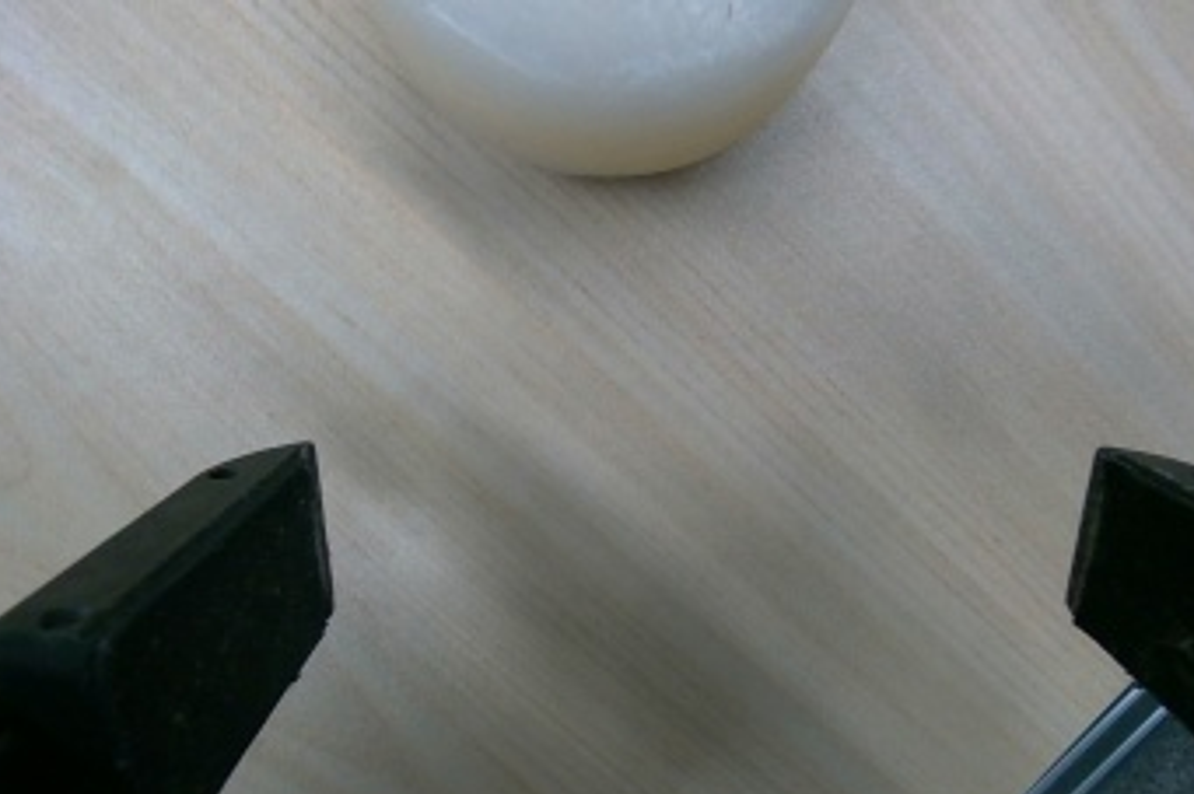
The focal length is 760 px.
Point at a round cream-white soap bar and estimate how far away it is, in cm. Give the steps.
Location: (611, 85)
Opposite edges: (414, 87), (796, 87)
Size in pixels = 796 - 414 = 382 px
Real size ≈ 4.6 cm
Depth = focal length × real size / size in pixels = 760 × 4.6 / 382 = 9.2 cm
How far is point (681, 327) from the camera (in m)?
0.124
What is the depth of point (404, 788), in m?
0.133
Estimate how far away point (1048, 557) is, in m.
0.137
